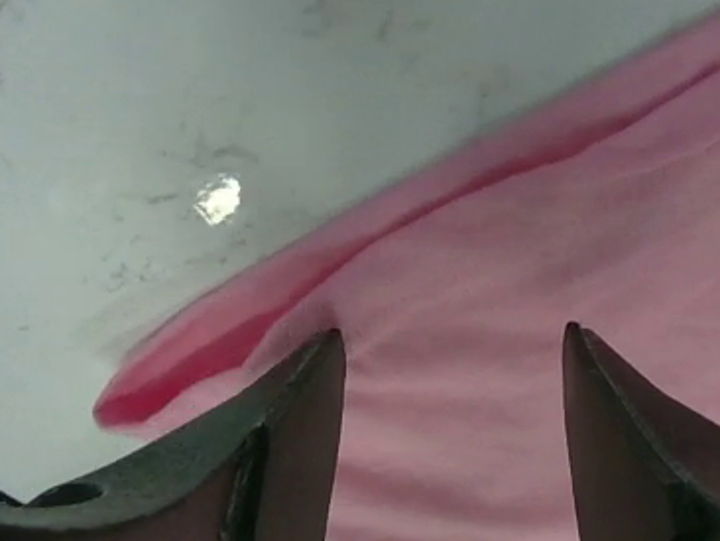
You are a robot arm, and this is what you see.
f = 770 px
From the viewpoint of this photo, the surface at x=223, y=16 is 12.1 cm away.
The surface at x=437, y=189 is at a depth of 14.1 cm.
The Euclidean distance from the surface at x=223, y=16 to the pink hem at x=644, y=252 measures 9.1 cm.
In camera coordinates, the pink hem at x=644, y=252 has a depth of 15.0 cm.
